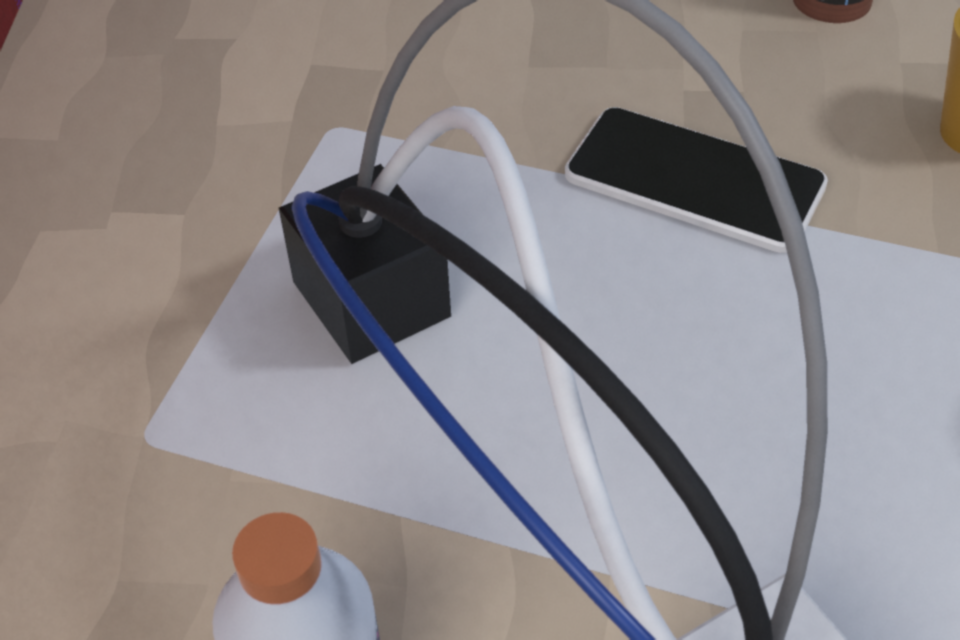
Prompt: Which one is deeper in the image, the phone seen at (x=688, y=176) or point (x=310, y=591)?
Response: It would be the phone seen at (x=688, y=176).

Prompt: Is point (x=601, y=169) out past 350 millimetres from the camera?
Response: yes

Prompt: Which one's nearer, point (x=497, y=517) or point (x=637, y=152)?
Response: Point (x=497, y=517).

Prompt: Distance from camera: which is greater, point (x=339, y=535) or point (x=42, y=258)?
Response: I think point (x=42, y=258).

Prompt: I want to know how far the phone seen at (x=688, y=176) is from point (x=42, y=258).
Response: About 386 millimetres apart.

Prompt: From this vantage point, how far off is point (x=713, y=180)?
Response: About 800 millimetres from the camera.

